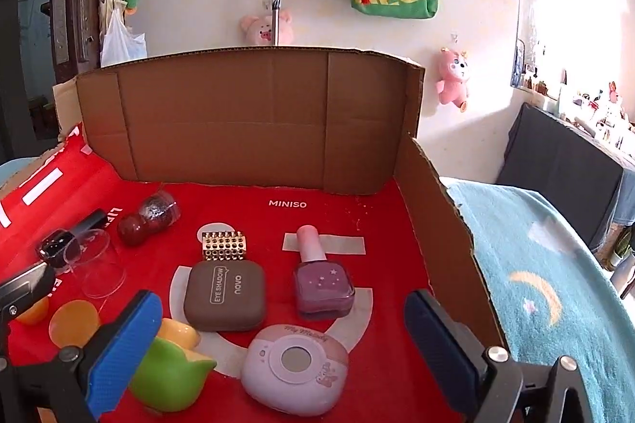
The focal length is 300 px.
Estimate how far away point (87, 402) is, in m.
0.050
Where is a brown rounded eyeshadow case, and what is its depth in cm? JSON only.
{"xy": [226, 297], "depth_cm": 16.0}
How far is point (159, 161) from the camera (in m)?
0.296
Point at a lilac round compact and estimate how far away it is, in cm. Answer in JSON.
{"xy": [296, 374], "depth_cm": 11.7}
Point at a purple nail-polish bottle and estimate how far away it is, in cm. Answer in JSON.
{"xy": [322, 283], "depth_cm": 17.0}
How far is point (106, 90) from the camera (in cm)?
25.6
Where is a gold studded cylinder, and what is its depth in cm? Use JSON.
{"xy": [225, 247], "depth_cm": 19.3}
